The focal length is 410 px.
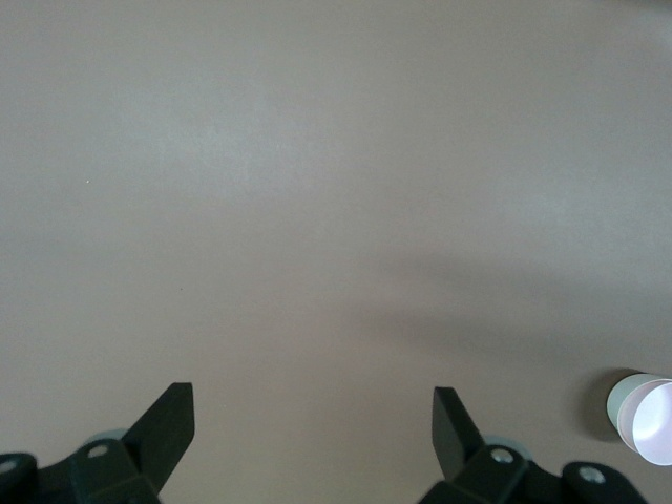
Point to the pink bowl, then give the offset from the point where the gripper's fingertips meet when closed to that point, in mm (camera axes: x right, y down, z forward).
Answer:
(653, 422), offset (444, 167, 393)

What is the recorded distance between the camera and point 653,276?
0.589 m

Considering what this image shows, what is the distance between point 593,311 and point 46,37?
87.4 centimetres

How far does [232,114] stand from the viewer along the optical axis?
1.873 feet

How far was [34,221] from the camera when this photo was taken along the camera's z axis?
0.599 metres

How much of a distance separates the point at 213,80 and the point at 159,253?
0.857 feet

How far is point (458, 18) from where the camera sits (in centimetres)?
54.6

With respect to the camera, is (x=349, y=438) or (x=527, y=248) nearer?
(x=527, y=248)

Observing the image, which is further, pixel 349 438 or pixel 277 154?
pixel 349 438

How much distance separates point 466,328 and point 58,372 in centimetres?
63.5

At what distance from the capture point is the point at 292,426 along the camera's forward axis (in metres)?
0.633

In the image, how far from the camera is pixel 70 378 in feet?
2.073

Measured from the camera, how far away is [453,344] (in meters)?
0.610

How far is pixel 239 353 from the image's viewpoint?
620mm

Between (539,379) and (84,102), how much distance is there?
78.0 cm

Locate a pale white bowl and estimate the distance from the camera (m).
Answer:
(623, 400), 0.574 m

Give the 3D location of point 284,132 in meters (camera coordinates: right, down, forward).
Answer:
(-0.078, -0.174, 0.573)

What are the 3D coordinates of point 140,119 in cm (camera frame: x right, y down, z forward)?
(-28.3, -19.5, 57.4)
